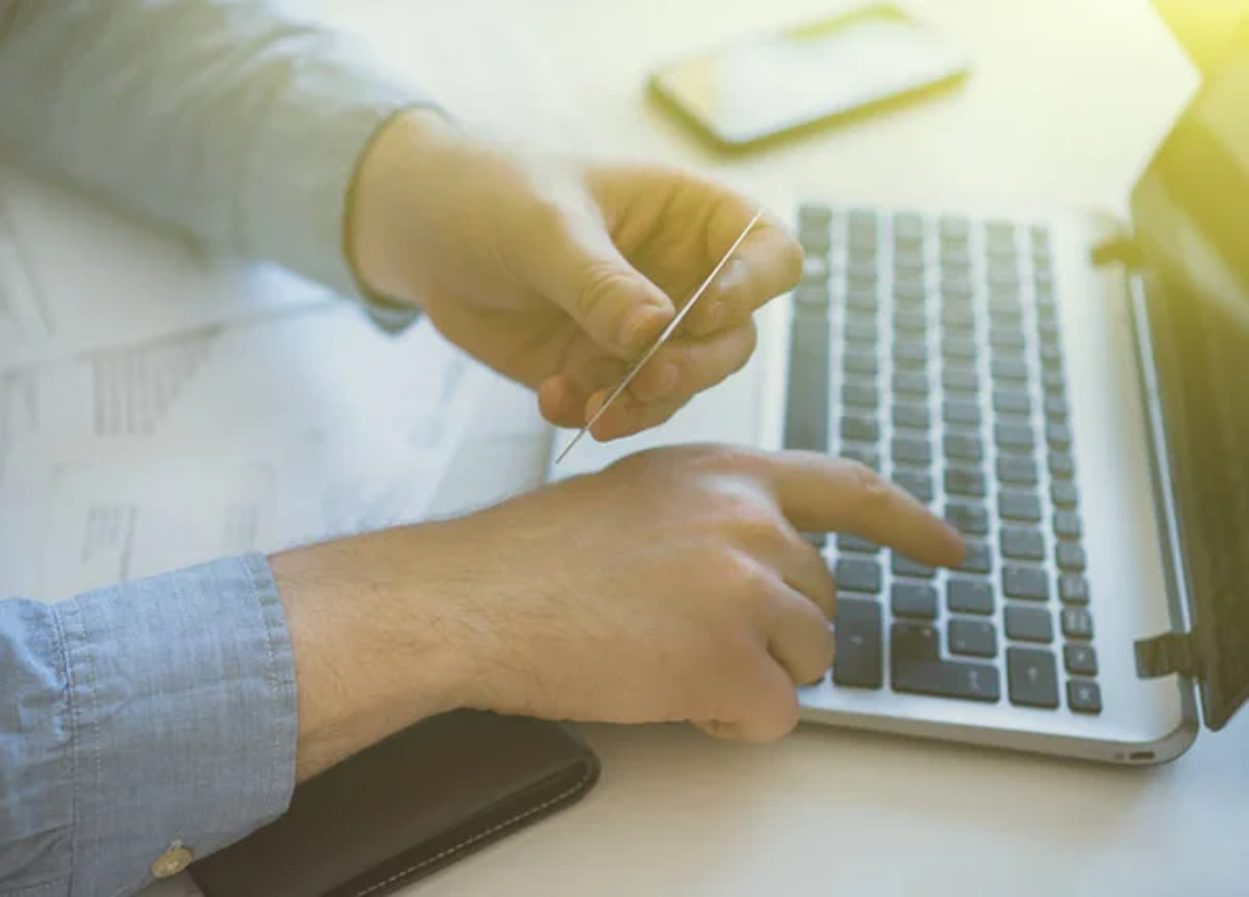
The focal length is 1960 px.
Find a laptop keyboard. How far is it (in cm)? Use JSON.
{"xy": [956, 446], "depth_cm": 90.5}
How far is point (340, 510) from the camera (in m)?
0.890
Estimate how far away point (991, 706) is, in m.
0.798
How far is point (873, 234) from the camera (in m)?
1.011
